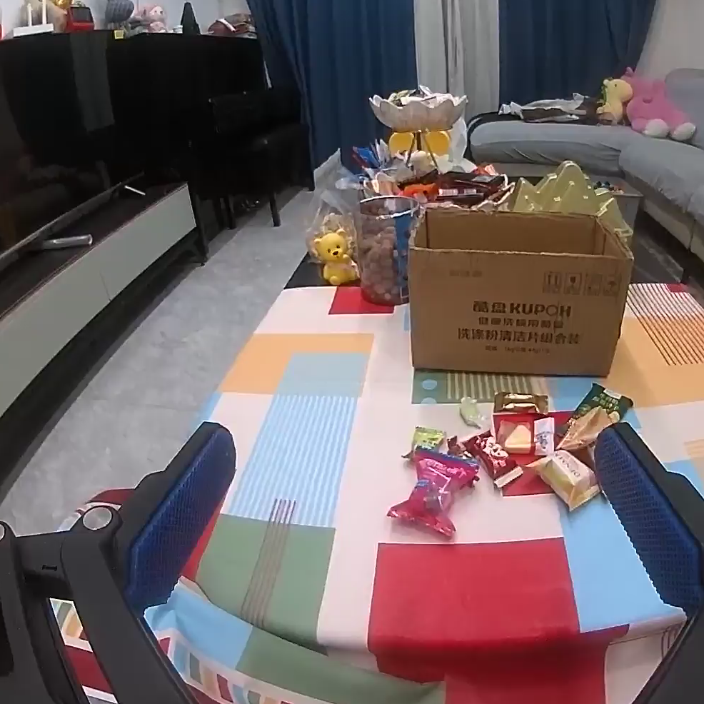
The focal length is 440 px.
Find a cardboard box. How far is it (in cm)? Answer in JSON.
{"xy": [509, 290], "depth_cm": 43.7}
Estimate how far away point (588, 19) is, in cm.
233.7
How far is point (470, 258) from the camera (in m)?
0.428
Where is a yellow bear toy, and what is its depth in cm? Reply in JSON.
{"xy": [334, 249], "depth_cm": 69.3}
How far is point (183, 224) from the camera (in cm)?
166.6
